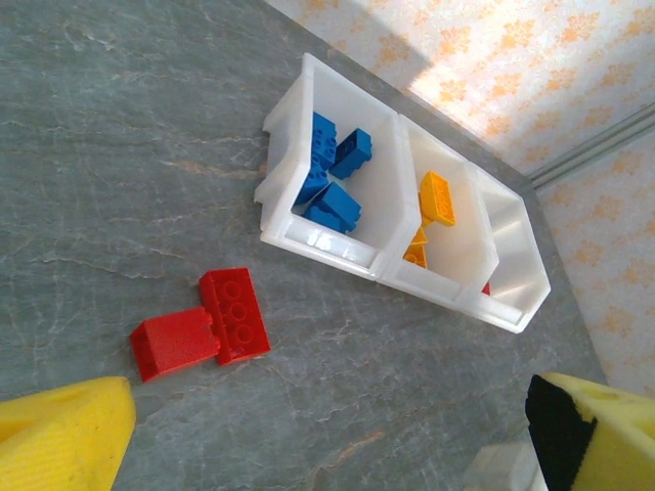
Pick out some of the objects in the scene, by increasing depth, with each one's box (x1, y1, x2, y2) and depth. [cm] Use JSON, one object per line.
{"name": "red toy brick", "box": [130, 307, 220, 383], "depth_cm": 23.1}
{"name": "red toy brick", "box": [200, 268, 270, 365], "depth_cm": 28.8}
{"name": "blue toy brick", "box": [303, 206, 346, 233], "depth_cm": 35.1}
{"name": "blue toy brick", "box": [295, 153, 329, 205], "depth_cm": 36.1}
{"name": "blue toy brick", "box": [311, 183, 361, 231], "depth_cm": 37.3}
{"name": "blue toy brick", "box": [311, 113, 337, 170], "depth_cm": 39.0}
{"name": "white plastic bin", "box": [255, 54, 421, 278], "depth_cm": 39.1}
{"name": "blue toy brick", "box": [330, 128, 373, 179], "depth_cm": 41.3}
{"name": "white plastic object", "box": [255, 54, 550, 332], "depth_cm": 41.8}
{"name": "yellow toy brick", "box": [410, 227, 428, 246], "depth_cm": 42.3}
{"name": "yellow toy brick", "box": [403, 244, 427, 268], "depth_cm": 42.7}
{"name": "white plastic bin", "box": [380, 116, 498, 308], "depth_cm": 44.2}
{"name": "yellow toy brick", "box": [420, 171, 455, 227], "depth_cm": 44.2}
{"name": "white plastic bin", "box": [461, 168, 551, 332], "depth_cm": 50.4}

